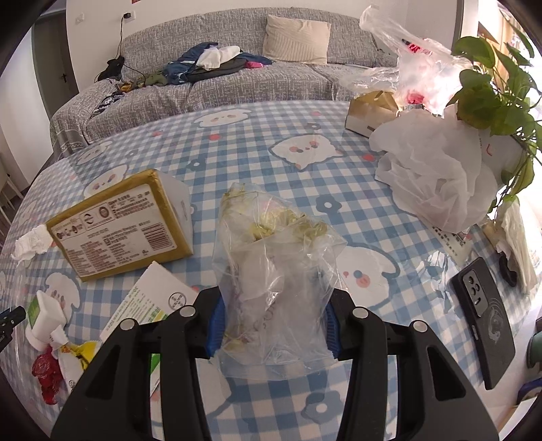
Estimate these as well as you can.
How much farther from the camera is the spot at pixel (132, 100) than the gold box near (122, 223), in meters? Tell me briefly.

About 0.570 m.

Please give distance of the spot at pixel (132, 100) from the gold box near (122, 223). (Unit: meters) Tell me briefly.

Just about 0.995 m.

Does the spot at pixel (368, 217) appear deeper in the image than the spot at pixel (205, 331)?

yes

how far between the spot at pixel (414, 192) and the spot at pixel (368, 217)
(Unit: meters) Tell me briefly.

Roughly 0.078 m.

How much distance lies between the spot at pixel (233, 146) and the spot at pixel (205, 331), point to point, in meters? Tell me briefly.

Somewhere around 0.284 m.

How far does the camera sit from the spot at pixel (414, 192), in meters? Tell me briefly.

Approximately 0.221 m.

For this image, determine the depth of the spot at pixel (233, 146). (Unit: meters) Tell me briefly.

About 0.303 m.

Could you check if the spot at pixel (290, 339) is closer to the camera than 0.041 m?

no

